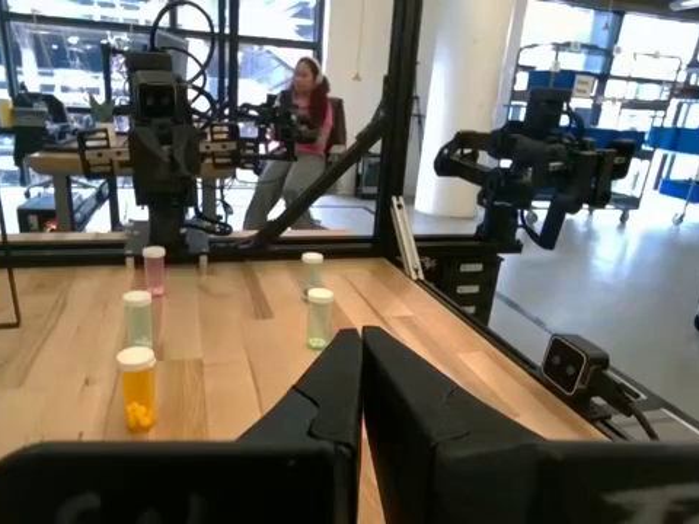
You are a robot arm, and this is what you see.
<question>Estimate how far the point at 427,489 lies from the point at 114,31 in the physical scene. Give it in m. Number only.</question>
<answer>4.617</answer>
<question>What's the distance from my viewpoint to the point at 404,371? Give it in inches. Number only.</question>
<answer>3.2</answer>
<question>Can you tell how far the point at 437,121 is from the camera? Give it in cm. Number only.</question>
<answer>469.5</answer>
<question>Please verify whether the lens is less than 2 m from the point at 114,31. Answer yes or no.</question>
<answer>No.</answer>
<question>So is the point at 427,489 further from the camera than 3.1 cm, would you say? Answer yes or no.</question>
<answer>Yes.</answer>
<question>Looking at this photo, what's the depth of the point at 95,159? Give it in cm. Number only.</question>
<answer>51.6</answer>
